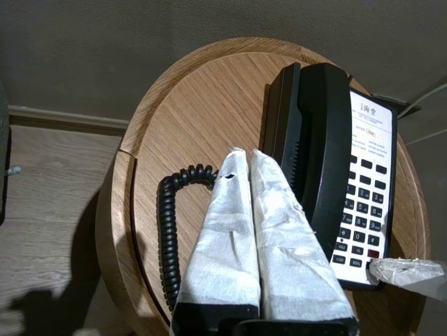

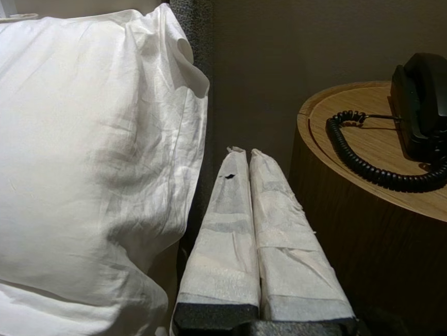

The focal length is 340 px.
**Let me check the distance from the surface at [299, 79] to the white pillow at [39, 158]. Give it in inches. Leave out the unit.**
23.2

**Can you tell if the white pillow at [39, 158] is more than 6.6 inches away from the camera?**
Yes.

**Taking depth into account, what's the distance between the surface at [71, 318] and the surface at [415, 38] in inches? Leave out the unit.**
29.3

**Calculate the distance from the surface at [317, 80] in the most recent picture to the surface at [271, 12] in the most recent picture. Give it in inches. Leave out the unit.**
6.9

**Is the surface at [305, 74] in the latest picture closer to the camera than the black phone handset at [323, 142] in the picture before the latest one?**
No.

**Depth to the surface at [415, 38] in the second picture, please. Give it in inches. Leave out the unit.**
26.4

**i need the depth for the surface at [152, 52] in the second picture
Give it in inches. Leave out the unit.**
17.4

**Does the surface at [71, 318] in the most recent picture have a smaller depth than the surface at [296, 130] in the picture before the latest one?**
Yes.

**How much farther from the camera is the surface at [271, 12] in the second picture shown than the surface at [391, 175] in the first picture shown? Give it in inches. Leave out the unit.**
11.8

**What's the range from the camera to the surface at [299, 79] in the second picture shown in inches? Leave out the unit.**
29.3

